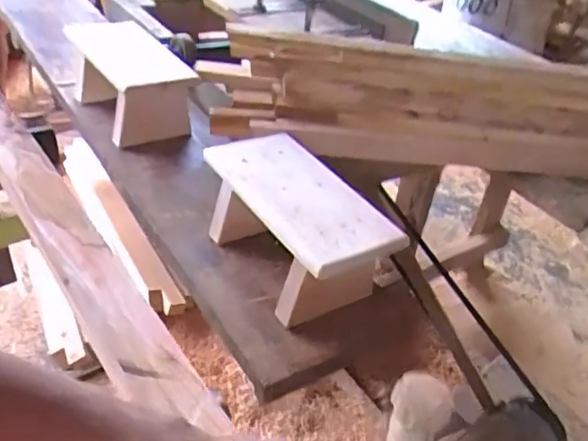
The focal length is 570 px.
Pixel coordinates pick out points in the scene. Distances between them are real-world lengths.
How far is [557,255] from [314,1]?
141.0cm

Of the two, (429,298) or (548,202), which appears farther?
(429,298)

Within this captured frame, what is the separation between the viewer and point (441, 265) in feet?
6.068

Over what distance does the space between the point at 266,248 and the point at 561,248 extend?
162.5 cm

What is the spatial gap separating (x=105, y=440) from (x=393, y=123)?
866 mm

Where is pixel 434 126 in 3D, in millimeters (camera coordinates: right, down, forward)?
(274, -183, 1107)

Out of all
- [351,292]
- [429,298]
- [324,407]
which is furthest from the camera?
[429,298]

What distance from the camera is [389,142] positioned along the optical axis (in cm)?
111.4

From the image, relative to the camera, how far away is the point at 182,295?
156.4 cm

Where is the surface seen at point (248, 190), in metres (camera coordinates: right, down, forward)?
(-0.075, -0.049, 0.932)

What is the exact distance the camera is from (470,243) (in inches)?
73.63

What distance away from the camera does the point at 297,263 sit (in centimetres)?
82.8

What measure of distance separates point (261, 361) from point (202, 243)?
0.856 ft

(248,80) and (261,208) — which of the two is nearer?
(261,208)

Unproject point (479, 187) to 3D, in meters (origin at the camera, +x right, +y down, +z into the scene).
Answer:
(0.782, -0.141, 2.404)

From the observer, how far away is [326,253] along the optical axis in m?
0.798

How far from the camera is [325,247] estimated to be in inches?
31.79

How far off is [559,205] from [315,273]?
2.016 feet

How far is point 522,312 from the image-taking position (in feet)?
6.294

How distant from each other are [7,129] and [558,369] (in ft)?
5.376

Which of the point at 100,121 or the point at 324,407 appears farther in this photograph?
the point at 324,407

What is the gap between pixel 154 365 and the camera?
480 mm

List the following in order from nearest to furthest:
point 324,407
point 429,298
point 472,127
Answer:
point 472,127, point 324,407, point 429,298
